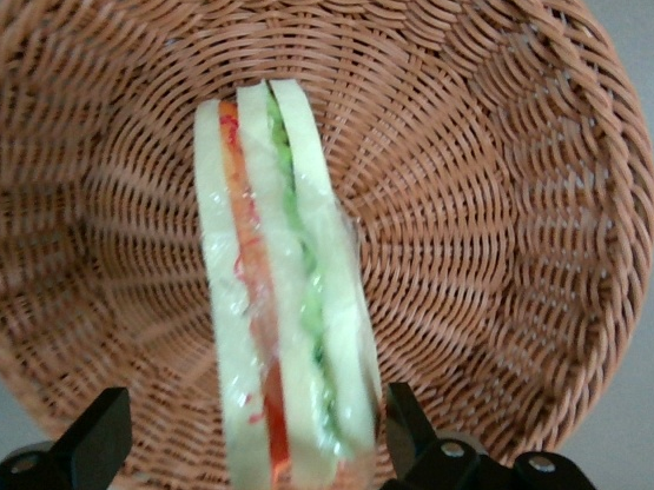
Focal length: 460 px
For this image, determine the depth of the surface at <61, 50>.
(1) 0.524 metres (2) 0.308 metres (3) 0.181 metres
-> (3)
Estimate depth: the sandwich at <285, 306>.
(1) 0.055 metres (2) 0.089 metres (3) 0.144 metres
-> (3)
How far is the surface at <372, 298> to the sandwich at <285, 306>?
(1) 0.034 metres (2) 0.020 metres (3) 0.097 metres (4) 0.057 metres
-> (3)
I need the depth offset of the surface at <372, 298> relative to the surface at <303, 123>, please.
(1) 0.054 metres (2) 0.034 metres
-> (1)
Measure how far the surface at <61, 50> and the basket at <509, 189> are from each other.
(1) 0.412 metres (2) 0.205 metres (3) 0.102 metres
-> (2)
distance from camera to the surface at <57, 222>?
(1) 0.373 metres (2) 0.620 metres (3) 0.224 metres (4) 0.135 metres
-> (3)
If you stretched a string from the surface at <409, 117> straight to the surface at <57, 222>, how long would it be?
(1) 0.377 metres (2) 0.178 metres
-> (2)
